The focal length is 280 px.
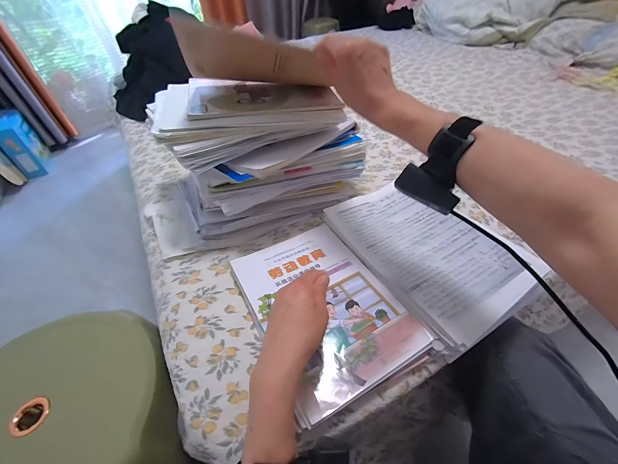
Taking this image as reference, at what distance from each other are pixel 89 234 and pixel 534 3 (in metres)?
2.63

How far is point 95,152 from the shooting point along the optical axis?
73.42 inches

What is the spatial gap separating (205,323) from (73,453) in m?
0.24

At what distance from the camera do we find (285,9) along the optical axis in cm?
219.9

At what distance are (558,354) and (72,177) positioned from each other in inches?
90.56

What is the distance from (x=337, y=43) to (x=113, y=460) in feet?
2.12

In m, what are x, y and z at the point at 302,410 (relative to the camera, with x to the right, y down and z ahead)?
(-0.007, 0.195, 0.311)

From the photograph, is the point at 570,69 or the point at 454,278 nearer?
the point at 454,278

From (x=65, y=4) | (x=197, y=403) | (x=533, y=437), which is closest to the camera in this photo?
(x=197, y=403)

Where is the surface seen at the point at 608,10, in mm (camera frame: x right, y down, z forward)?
(1170, -867, 1113)

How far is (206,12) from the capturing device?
201.3 centimetres

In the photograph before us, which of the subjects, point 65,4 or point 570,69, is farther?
point 65,4

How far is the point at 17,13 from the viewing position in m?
1.84

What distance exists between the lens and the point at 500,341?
1.427 ft

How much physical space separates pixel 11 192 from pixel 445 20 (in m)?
2.46

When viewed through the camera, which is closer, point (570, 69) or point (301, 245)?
point (301, 245)

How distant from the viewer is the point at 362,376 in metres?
0.34

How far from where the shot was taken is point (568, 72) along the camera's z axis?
1.09 metres

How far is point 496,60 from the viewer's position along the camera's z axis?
1.23 metres

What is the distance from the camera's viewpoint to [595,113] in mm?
836

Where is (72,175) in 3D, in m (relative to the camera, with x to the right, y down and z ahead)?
(-1.448, -0.348, 1.740)

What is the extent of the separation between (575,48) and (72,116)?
111.10 inches

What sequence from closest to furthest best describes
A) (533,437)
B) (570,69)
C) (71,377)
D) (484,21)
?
(533,437) < (71,377) < (570,69) < (484,21)
